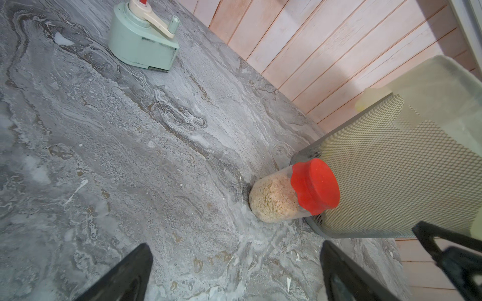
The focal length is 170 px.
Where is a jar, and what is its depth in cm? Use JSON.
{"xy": [297, 192], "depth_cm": 21.6}
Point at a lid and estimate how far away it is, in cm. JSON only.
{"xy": [313, 180], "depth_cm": 20.0}
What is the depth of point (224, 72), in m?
0.409
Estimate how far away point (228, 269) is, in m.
0.233
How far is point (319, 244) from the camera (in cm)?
35.8
